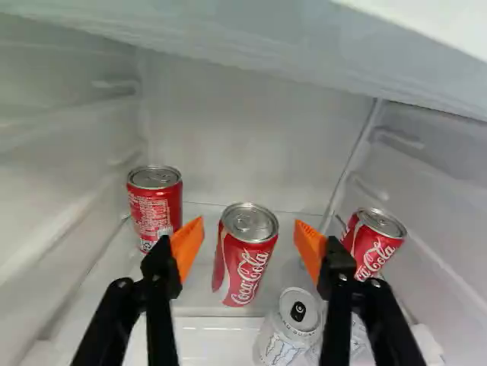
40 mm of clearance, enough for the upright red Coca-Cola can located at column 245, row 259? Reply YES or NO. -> NO
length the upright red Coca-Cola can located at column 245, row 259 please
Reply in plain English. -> About 112 mm.
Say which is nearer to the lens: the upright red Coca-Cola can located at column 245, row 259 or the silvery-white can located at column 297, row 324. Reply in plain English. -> The upright red Coca-Cola can is closest.
